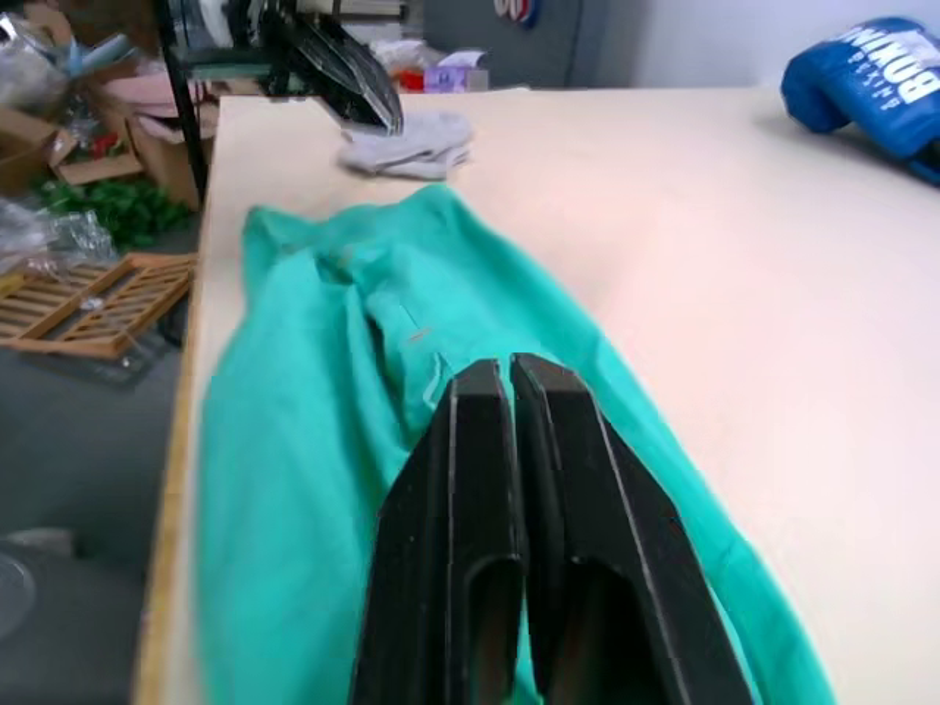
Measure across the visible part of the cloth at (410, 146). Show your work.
Real size: about 11.6 cm
Edge pixels: (345, 146), (466, 146)
Size in the image = 466 - 345 = 121 px
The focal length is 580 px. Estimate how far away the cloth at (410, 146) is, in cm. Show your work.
Depth = focal length * real size / size in the image = 580 * 11.6 / 121 = 55.6 cm
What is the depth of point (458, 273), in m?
0.331
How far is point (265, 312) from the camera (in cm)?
26.4
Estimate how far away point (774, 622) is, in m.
0.179
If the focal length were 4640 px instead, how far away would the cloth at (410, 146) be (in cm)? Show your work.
Depth = focal length * real size / size in the image = 4640 * 11.6 / 121 = 444.8 cm
